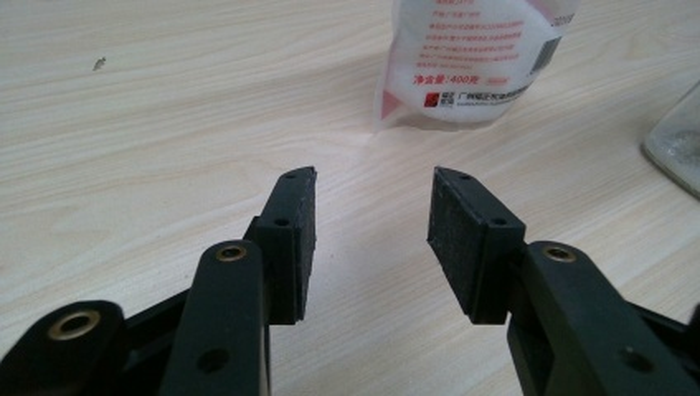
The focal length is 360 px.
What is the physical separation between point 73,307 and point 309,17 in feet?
0.972

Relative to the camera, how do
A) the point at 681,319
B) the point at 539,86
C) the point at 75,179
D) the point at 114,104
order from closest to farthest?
the point at 681,319, the point at 75,179, the point at 114,104, the point at 539,86

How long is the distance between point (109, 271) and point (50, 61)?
17.7 cm

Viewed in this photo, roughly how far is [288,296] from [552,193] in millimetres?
179

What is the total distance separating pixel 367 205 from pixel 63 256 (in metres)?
0.141

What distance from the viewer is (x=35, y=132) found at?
0.199m

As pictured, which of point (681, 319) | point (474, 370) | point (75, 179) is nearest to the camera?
point (474, 370)

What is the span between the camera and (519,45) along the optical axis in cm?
18.7

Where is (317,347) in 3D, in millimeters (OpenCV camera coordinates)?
(-13, 60, 143)

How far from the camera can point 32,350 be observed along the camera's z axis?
0.052 m

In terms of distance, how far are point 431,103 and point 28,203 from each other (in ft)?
0.702

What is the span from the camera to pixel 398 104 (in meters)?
0.208

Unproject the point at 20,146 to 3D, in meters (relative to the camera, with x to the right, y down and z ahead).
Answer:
(-0.178, -0.028, 0.193)

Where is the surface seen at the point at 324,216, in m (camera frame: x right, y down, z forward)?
(-0.013, 0.009, 0.181)

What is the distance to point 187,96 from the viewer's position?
0.749 ft

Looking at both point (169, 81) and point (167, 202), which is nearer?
point (167, 202)

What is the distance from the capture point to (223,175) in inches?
7.56

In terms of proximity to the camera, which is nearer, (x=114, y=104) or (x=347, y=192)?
(x=347, y=192)

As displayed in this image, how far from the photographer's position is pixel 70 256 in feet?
0.518

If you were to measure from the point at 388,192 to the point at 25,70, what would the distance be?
0.811 feet

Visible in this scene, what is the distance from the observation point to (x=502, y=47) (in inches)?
7.25

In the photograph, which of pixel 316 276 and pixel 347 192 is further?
pixel 347 192

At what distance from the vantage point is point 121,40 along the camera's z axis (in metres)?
0.260
